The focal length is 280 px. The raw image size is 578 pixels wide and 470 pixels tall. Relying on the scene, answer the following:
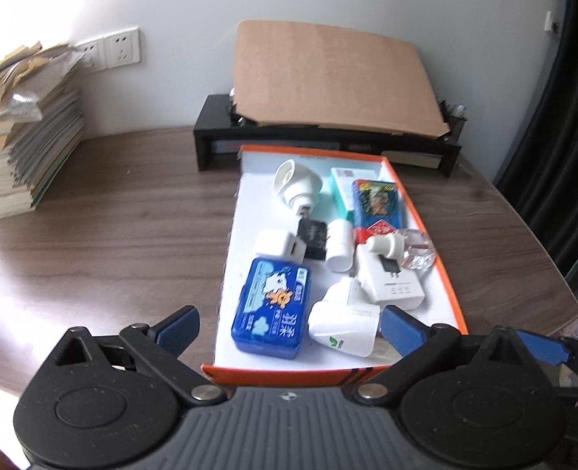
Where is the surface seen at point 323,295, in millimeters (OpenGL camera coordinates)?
(35, -62, -283)

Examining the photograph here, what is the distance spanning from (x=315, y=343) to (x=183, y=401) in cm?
20.2

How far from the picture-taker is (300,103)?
41.3 cm

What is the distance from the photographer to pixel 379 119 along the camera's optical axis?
413 mm

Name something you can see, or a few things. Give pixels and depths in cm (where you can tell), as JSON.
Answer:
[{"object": "blue tin", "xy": [271, 313], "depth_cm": 23.0}, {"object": "white charger box", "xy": [392, 280], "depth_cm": 27.0}, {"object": "orange shallow box", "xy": [424, 227]}, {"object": "blue picture box", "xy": [377, 203], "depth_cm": 32.9}, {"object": "brown board", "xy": [337, 72], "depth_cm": 43.7}, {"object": "black monitor stand", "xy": [330, 136], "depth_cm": 43.8}]

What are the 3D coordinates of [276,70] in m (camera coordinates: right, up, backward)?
(-0.022, 0.278, -0.421)

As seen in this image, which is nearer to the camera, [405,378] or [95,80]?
[405,378]

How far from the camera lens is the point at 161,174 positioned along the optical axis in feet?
1.402

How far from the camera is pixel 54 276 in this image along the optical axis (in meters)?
0.264

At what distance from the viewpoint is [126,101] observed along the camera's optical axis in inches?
20.17

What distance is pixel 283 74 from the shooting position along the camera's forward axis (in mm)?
421

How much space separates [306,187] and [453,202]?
286mm

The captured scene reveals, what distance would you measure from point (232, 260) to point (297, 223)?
0.327 ft

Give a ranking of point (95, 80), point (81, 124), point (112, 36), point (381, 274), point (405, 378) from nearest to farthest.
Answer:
point (405, 378) → point (381, 274) → point (112, 36) → point (95, 80) → point (81, 124)

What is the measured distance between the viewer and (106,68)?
443 millimetres

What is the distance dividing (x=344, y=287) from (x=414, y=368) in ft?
0.590

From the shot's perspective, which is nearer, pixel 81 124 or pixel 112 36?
pixel 112 36

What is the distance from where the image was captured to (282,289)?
24.9cm
